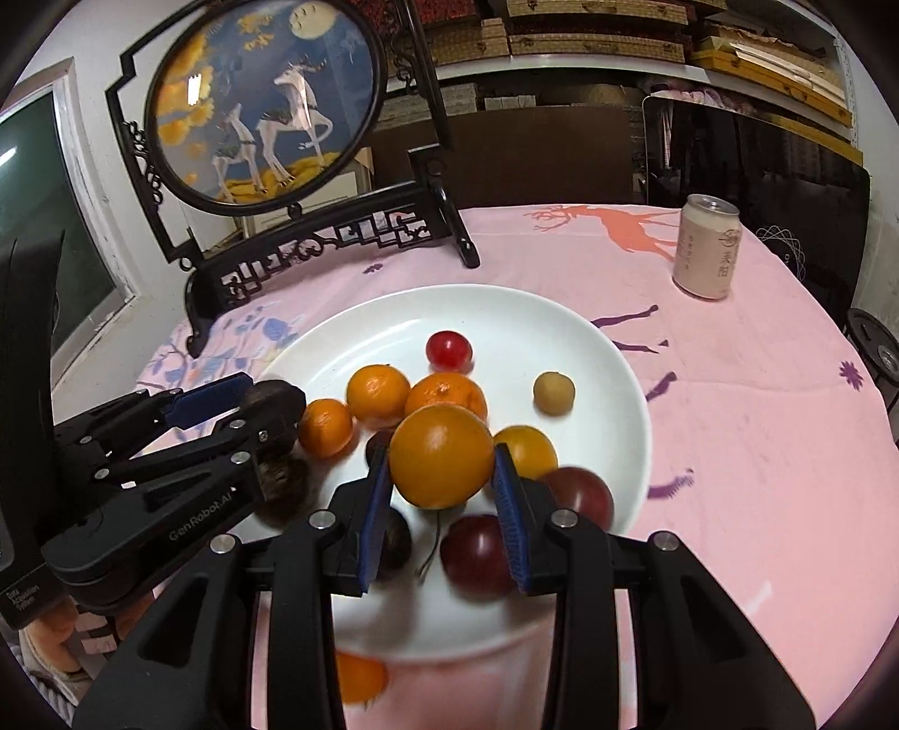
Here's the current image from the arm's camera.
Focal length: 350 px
<question>What width must the gripper clear to close on the small tan fruit seen at (554, 393)? Measure in m.</question>
<answer>Around 0.025 meters, I'd say.</answer>
<question>What's the camera depth reading for the red cherry tomato seen at (448, 350)? Measure in m.</question>
<answer>It's roughly 0.225 meters from the lens.</answer>
<question>closest to cam between the pink tablecloth seen at (731, 421) and the large orange fruit seen at (441, 455)?</question>
<answer>It looks like the large orange fruit is nearer.</answer>
<question>how far away is the large orange fruit seen at (441, 455) from the pink tablecloth seen at (731, 421)
Measure in m.</question>
<answer>Estimated: 0.194 meters.</answer>
<question>Using depth, how far is the small tan fruit seen at (554, 393) from the red cherry tomato seen at (448, 350)? Measure in m.</question>
<answer>Just about 0.074 meters.</answer>
